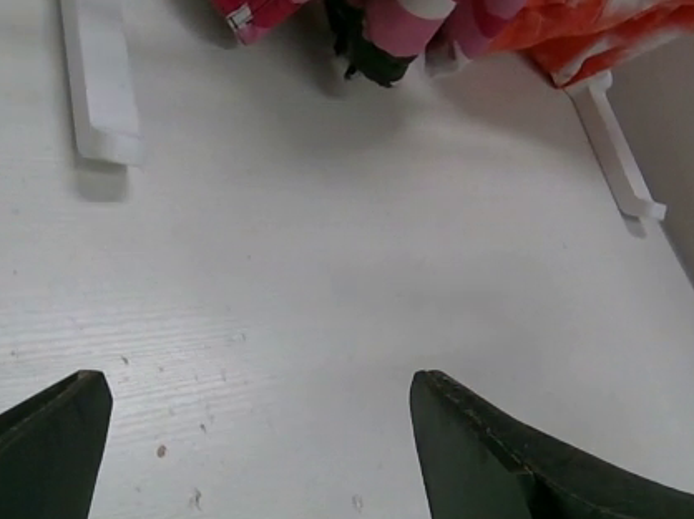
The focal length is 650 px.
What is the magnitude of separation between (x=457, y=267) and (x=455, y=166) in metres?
0.102

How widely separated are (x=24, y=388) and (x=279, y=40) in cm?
32.3

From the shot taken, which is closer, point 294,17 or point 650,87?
point 294,17

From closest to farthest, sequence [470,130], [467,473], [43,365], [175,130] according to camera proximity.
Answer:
[467,473] < [43,365] < [175,130] < [470,130]

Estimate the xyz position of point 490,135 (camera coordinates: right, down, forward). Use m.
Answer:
(0.124, -0.108, 0.592)

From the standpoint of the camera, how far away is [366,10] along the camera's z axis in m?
0.445

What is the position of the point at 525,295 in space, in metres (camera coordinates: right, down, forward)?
(0.134, 0.029, 0.507)

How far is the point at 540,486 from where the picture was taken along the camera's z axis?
0.264ft

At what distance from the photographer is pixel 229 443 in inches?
12.14

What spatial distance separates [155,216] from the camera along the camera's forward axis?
0.349m

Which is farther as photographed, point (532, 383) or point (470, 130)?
point (470, 130)

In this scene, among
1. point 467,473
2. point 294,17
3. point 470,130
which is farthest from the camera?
point 470,130

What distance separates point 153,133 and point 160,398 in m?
0.162

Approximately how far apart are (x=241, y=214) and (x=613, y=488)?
1.064 feet

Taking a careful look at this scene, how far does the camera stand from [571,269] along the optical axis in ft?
1.840

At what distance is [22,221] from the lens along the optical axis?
30.3 centimetres

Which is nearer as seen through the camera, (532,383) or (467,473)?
(467,473)

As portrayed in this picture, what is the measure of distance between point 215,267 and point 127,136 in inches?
3.27

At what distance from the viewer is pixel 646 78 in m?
0.761

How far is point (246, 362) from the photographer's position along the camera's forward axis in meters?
0.336

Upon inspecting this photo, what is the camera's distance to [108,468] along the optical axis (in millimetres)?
269

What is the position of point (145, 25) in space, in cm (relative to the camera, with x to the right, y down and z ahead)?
(-12.9, -15.0, 41.6)

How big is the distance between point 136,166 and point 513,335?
0.288m
